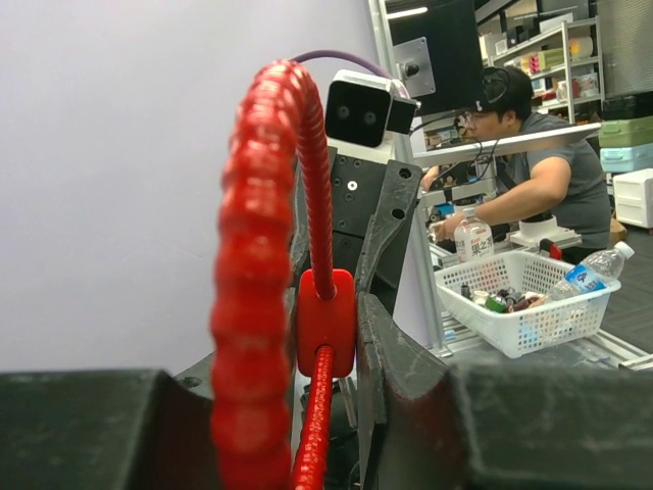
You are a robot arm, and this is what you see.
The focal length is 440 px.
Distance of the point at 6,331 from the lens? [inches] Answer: 33.1 inches
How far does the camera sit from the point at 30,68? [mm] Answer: 768 millimeters
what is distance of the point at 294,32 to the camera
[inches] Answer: 31.6 inches
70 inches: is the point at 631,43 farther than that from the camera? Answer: yes
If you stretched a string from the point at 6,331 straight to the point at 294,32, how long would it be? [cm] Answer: 78.2 centimeters
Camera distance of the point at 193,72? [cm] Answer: 79.8 centimeters
